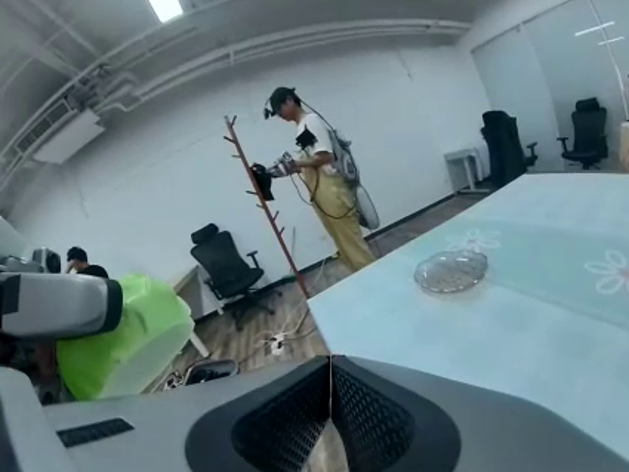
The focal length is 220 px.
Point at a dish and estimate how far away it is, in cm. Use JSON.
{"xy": [452, 270], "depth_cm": 46.6}
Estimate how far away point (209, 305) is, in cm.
278.8
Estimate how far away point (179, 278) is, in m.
2.38
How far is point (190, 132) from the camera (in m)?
2.42
